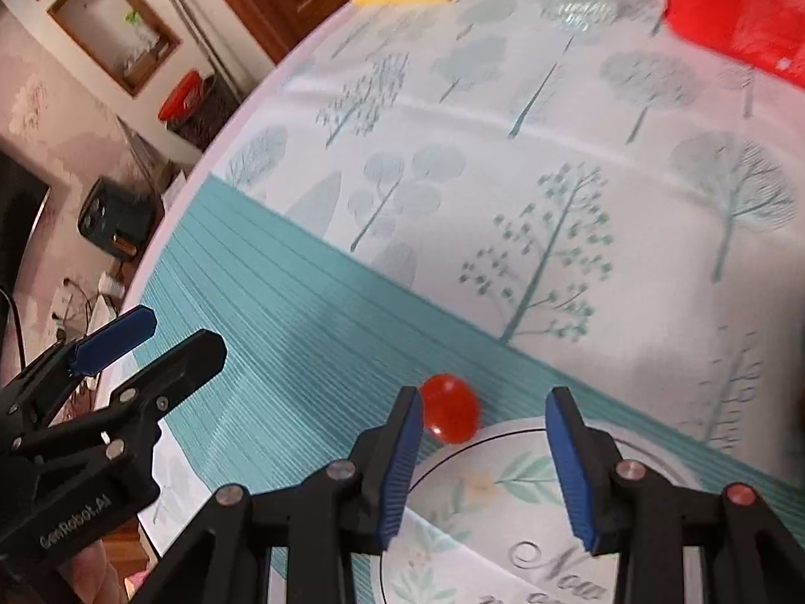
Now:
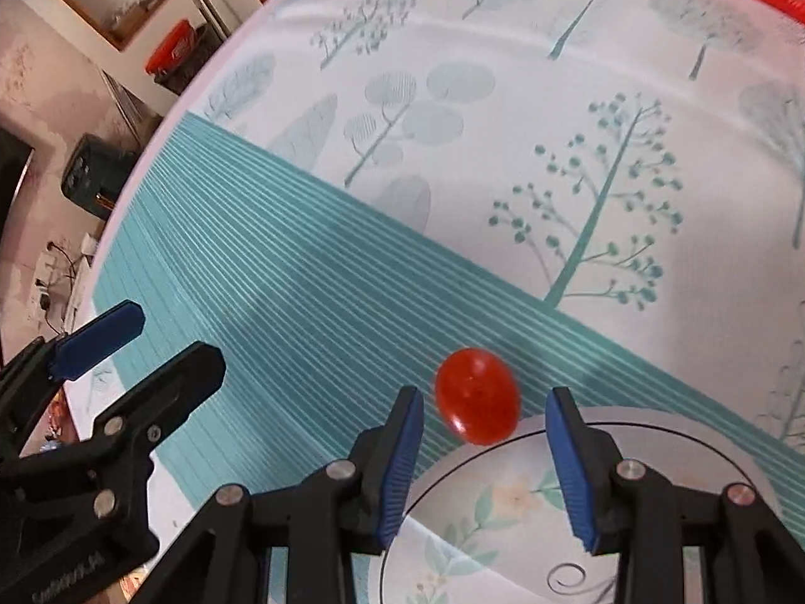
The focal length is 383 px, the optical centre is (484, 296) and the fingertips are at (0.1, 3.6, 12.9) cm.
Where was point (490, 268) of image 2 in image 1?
[460, 314]
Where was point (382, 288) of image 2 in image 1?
[377, 328]
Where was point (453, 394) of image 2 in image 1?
[431, 407]
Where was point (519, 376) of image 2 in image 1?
[480, 394]
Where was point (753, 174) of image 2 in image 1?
[679, 222]
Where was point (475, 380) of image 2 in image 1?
[447, 396]
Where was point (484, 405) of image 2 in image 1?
[454, 416]
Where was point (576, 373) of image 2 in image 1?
[525, 392]
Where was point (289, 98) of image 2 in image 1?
[300, 172]
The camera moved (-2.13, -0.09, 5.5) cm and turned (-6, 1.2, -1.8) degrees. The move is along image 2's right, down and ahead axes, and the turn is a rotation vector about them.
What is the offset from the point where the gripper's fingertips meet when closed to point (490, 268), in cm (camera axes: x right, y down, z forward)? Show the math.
Same point in image 1: (460, 314)
Lens distortion: small
With the camera's turn undone = (460, 314) rotated by (6, -1.2, 1.8) degrees = (452, 273)
Shift in x = 452 - 490 = -38 px
Pixels from centre = 452 - 484 = -32 px
Depth = (focal length * move right - pixels from centre * move ahead) / shift = (383 * (-2.13) - (-32) * 5.5) / (-38) = (-815.79 - (-176)) / (-38) = -639.79 / (-38) = 16.8 cm
Right of the camera = (x - centre x) * depth / focal length = (490 - 484) * 16.8 / 383 = 0.3 cm
Down from the camera = (y - centre y) * depth / focal length = (268 - 296) * 16.8 / 383 = -1.2 cm
Offset = (right, down, depth) - fingertips = (0.3, -1.2, 16.8) - (0.1, 3.6, 12.9) = (0.2, -4.8, 3.9) cm
Between the fingers? no
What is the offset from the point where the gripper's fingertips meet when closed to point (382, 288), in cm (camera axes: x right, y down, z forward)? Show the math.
Same point in image 1: (377, 328)
Lens distortion: too large to triangulate
Depth by eye: about 17.7 cm
Right of the camera = (x - centre x) * depth / focal length = (382 - 484) * 17.7 / 383 = -4.7 cm
Down from the camera = (y - centre y) * depth / focal length = (288 - 296) * 17.7 / 383 = -0.4 cm
Offset = (right, down, depth) - fingertips = (-4.7, -0.4, 17.7) - (0.1, 3.6, 12.9) = (-4.8, -4.0, 4.8) cm
Between the fingers? no
